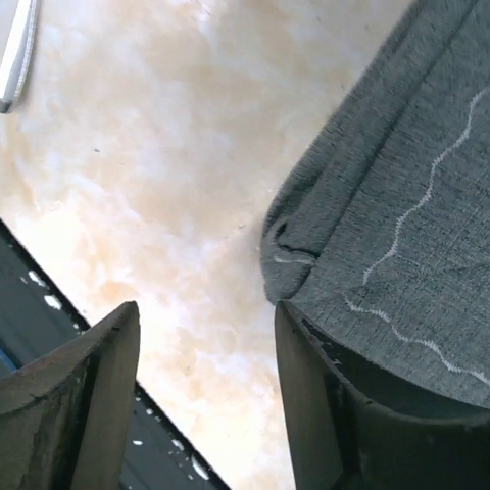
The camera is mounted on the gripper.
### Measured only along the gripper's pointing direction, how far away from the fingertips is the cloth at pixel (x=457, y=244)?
2.9 cm

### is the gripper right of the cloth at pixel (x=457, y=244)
No

